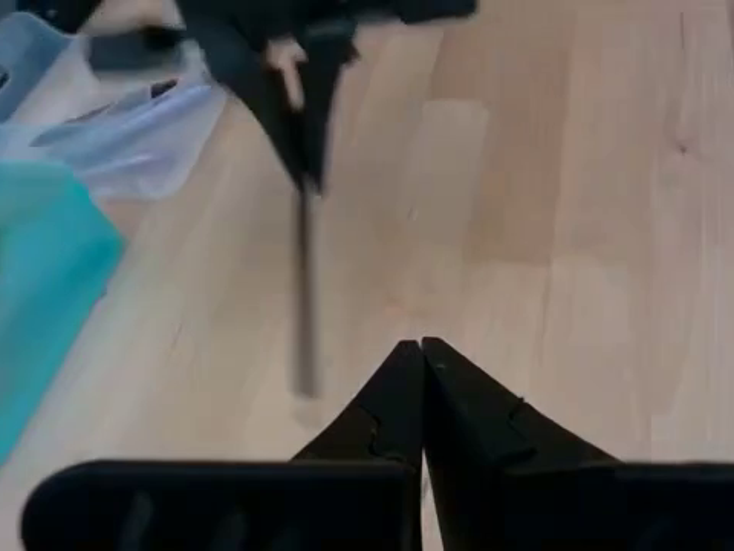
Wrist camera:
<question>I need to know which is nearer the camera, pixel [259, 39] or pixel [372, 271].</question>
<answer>pixel [259, 39]</answer>
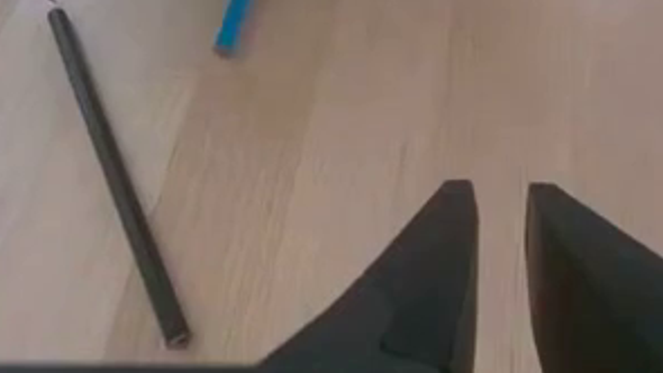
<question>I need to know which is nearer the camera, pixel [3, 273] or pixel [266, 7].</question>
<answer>pixel [3, 273]</answer>
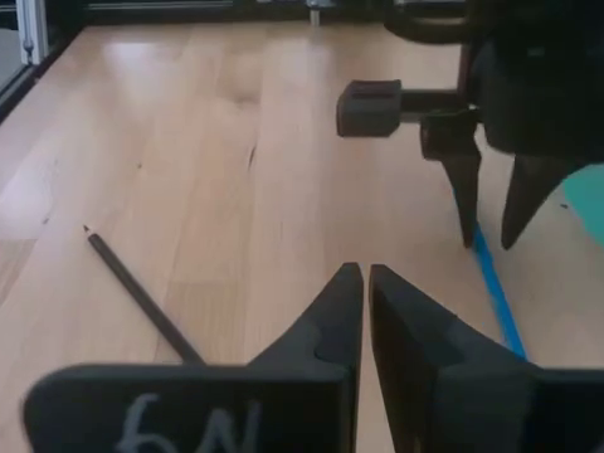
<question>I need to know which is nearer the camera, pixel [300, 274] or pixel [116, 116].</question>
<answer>pixel [300, 274]</answer>
